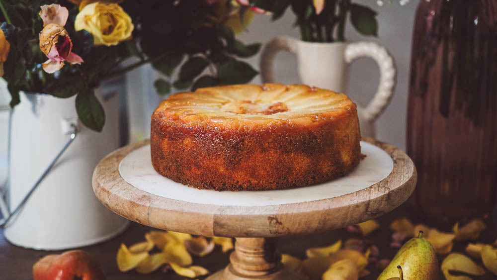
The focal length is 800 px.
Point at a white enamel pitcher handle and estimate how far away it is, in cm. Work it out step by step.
Location: (383, 74)
Edge pixels: (368, 42), (383, 110)
Size in the image = √((383 - 368)² + (110 - 42)²) = 70 px
Physical size ≈ 9.2 cm
Depth = focal length × physical size / size in the image = 800 × 9.2 / 70 = 105.1 cm
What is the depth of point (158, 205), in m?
0.761
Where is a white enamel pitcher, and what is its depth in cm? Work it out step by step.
Location: (335, 70)
Edge pixels: (266, 44), (393, 92)
Size in the image = √((393 - 266)² + (92 - 44)²) = 136 px
Physical size ≈ 18.1 cm
Depth = focal length × physical size / size in the image = 800 × 18.1 / 136 = 106.5 cm
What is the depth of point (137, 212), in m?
0.765
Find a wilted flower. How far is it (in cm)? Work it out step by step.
Location: (56, 47)
Edge pixels: (49, 23), (61, 67)
Size in the image = √((61 - 49)² + (67 - 23)²) = 46 px
Physical size ≈ 4.8 cm
Depth = focal length × physical size / size in the image = 800 × 4.8 / 46 = 83.5 cm
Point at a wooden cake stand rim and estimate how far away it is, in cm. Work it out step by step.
Location: (254, 216)
Edge pixels: (105, 203), (410, 193)
Size in the image = √((410 - 105)² + (203 - 193)²) = 305 px
Physical size ≈ 29.0 cm
Depth = focal length × physical size / size in the image = 800 × 29.0 / 305 = 76.1 cm
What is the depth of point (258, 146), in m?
0.798
